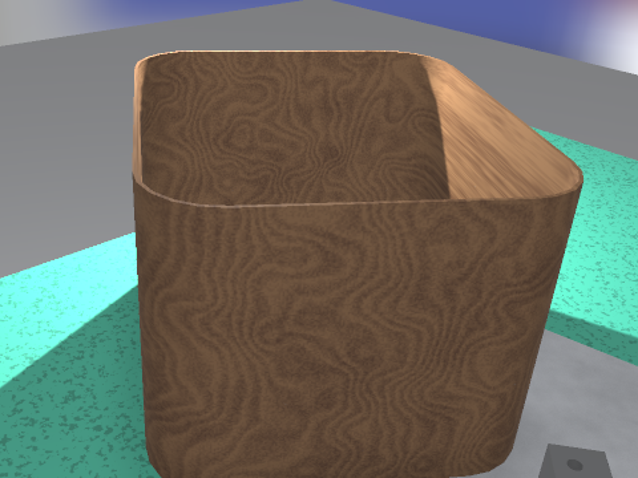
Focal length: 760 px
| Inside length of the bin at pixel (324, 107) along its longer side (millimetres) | 313 millimeters |
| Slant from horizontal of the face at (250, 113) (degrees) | 90 degrees |
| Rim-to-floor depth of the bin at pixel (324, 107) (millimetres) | 214 millimeters |
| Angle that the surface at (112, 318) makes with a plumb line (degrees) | 90 degrees |
